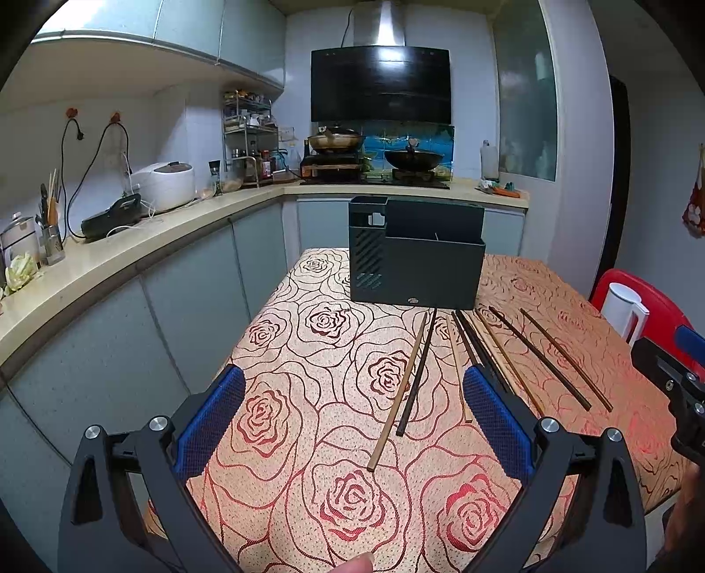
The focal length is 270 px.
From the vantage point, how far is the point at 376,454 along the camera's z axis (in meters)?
0.206

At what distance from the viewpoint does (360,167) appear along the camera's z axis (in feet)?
5.142

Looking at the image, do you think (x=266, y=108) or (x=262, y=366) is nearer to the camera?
(x=262, y=366)

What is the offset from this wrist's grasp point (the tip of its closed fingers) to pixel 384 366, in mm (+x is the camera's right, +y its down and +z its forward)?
(39, 54, 182)

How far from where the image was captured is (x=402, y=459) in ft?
0.667

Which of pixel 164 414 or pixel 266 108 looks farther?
pixel 266 108

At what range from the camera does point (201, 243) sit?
719mm

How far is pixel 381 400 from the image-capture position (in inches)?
10.48

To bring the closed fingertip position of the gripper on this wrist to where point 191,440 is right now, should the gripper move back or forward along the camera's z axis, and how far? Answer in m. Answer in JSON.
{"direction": "back", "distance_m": 0.069}

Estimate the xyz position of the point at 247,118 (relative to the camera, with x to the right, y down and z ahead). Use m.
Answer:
(-0.573, -0.956, 1.196)

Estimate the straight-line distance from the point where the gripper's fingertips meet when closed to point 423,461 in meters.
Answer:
0.146

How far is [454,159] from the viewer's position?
1.503 m

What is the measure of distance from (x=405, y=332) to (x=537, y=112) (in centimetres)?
124.4

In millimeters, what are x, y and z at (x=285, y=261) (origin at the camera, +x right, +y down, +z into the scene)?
(-350, -164, 1395)

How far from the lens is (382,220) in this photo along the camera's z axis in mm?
412

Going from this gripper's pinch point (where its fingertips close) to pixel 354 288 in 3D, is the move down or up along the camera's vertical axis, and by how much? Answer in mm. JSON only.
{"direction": "up", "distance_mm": 42}

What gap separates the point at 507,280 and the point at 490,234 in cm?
75.8

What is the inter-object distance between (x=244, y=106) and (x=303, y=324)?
1.452 m

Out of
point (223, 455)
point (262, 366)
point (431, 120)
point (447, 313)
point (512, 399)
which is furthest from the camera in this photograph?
point (431, 120)

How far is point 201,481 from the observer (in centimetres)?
16.8

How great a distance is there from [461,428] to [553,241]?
0.997 metres

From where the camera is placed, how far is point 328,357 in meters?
0.330

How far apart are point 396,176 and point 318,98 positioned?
0.711 meters

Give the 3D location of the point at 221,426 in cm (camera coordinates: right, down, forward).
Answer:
(-4.8, 4.9, 8.2)

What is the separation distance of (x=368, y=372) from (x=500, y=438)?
9.46 inches

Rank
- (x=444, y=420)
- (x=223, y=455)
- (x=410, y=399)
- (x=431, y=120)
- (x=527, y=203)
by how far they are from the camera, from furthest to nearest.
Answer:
(x=431, y=120), (x=527, y=203), (x=410, y=399), (x=444, y=420), (x=223, y=455)
